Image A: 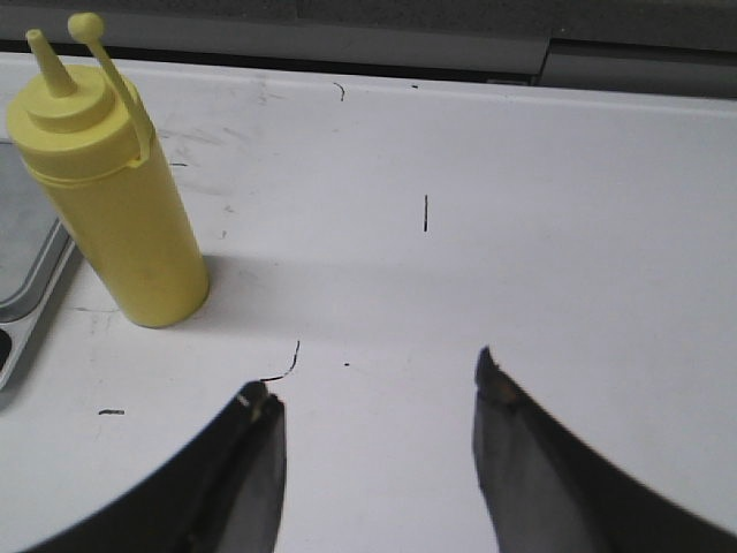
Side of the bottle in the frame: left.
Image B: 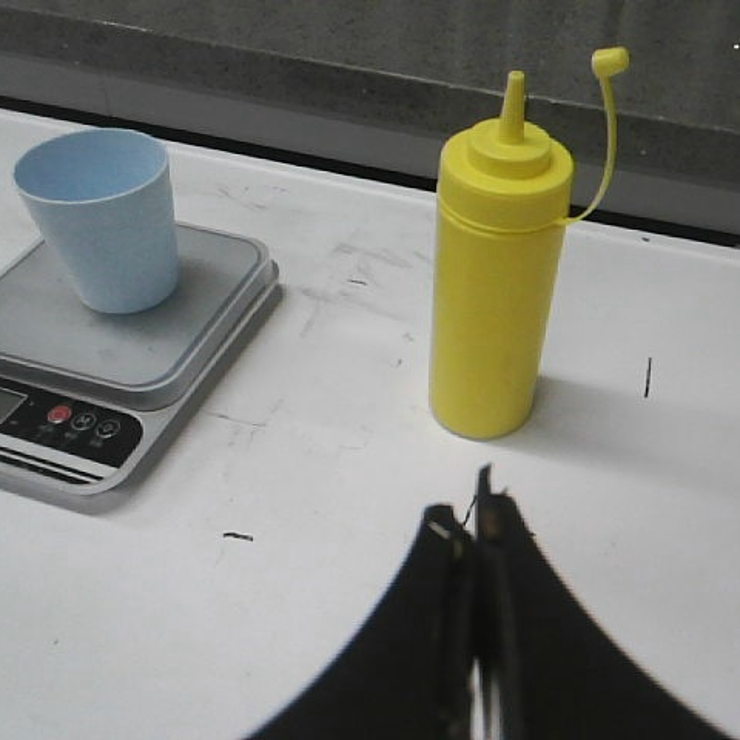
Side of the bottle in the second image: right.
